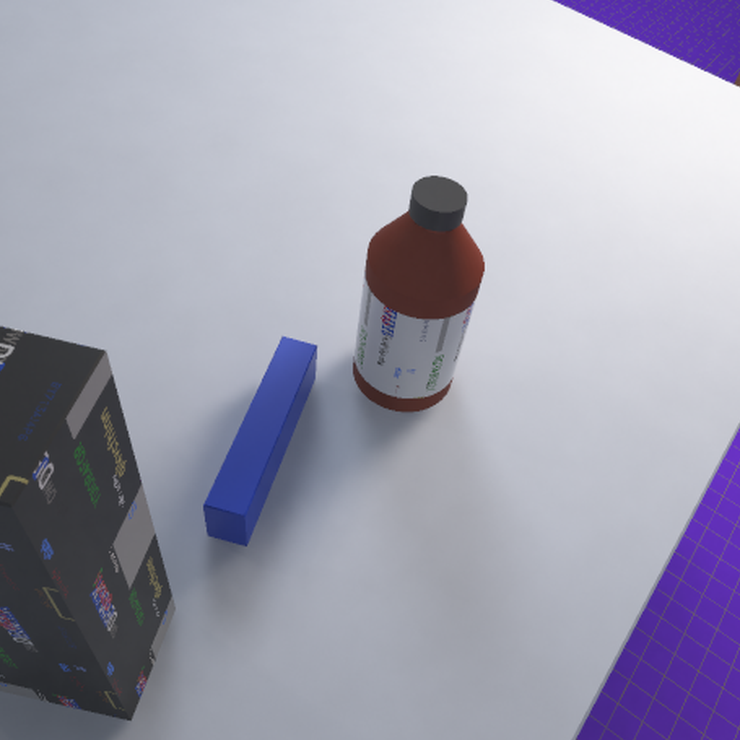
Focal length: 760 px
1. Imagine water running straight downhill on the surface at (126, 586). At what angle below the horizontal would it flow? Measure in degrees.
90 deg
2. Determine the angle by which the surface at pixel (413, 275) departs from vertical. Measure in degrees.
35 deg
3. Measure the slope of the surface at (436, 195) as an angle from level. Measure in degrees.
0 deg
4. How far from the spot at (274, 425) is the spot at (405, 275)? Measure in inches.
4.5 in
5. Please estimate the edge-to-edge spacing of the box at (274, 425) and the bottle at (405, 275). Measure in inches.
1.0 in
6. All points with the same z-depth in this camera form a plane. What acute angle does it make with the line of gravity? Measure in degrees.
51 deg
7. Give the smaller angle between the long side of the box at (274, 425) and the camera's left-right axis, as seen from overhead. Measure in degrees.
75 deg
